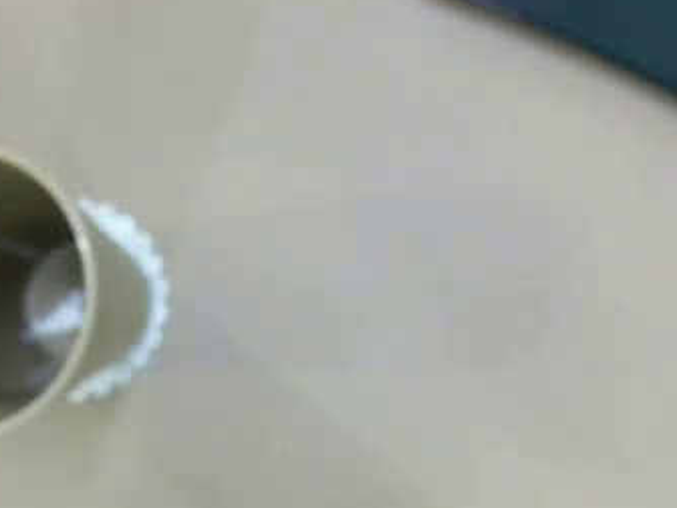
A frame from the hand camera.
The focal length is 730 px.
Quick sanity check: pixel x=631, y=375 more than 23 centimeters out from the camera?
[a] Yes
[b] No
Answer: a
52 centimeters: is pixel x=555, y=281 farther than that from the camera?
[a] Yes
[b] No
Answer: b
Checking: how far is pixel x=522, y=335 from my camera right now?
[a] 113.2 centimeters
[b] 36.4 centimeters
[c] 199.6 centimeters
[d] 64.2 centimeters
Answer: b
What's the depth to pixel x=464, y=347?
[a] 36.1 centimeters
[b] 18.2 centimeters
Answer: a
